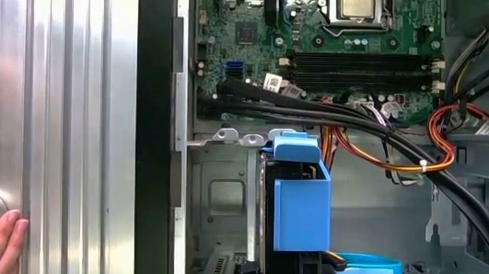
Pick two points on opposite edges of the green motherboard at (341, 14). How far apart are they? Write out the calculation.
Physical span ≈ 24.4 cm
Edges: (198, 14), (442, 14)
Span in the image = 442 - 198 = 244 px
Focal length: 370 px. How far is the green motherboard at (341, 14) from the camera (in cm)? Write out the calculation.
Depth = focal length × physical span / span in the image = 370 × 24.4 / 244 = 37.0 cm
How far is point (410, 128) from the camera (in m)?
0.362
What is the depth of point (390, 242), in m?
0.375
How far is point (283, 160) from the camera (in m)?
0.132
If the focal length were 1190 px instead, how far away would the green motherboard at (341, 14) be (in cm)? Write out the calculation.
Depth = focal length × physical span / span in the image = 1190 × 24.4 / 244 = 119.0 cm
